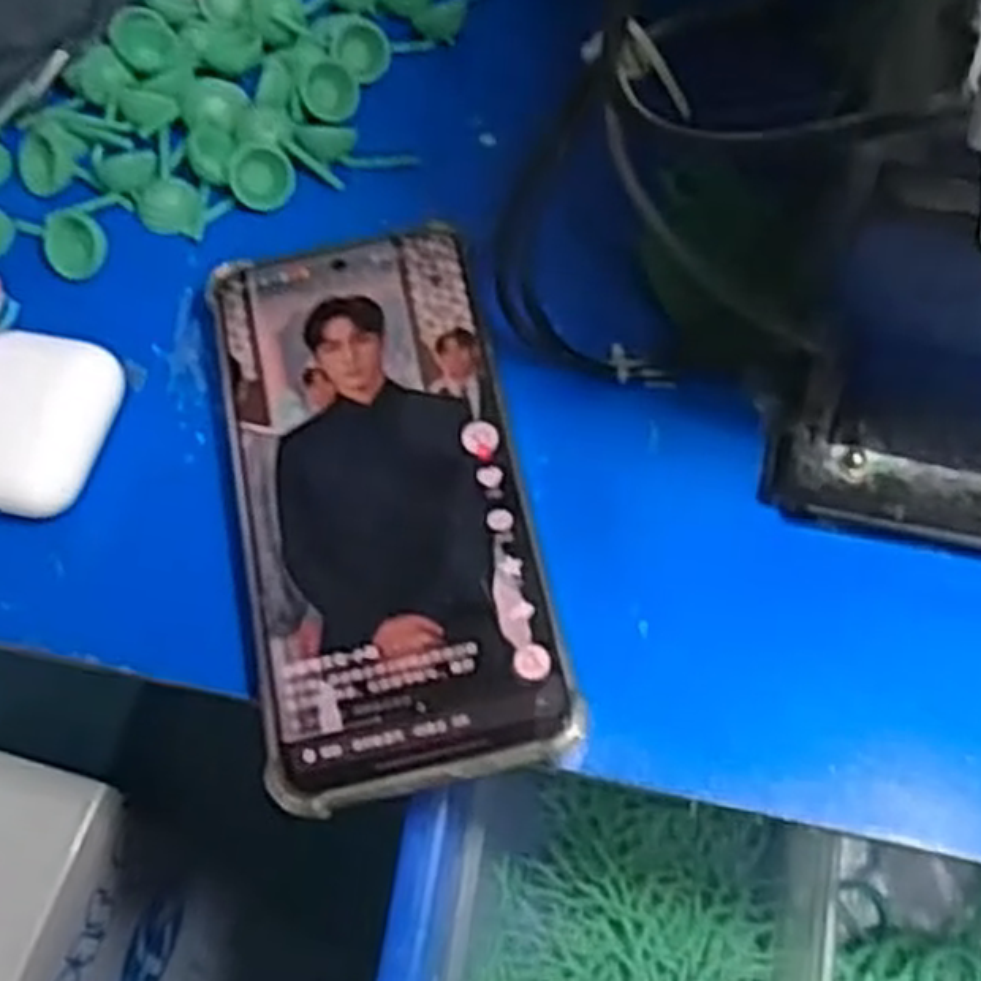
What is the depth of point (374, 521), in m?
0.32
